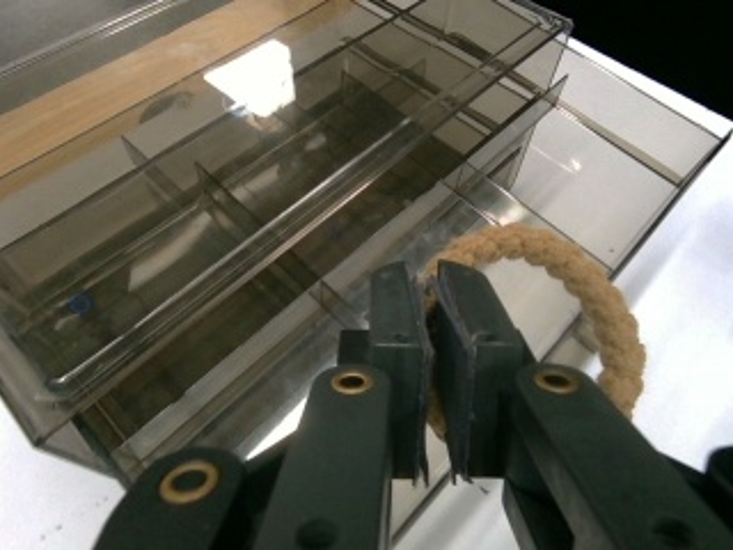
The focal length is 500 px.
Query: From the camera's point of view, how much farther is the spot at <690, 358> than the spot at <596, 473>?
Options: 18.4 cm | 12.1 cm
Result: 18.4 cm
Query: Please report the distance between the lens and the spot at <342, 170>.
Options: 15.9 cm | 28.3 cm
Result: 15.9 cm
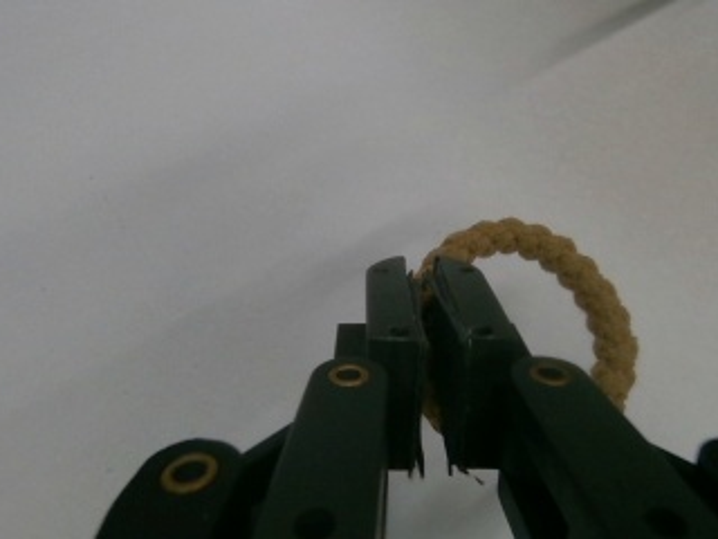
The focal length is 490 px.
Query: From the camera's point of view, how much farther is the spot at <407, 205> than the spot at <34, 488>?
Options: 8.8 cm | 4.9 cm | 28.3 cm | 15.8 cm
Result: 4.9 cm
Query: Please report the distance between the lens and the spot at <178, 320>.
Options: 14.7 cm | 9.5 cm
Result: 14.7 cm
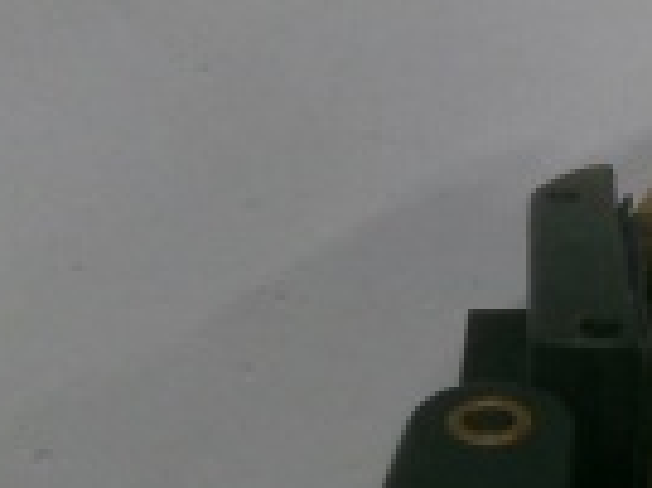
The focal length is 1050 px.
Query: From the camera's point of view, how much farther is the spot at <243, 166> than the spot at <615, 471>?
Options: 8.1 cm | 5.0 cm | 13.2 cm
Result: 5.0 cm
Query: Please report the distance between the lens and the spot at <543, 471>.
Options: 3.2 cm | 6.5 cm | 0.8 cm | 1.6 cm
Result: 6.5 cm
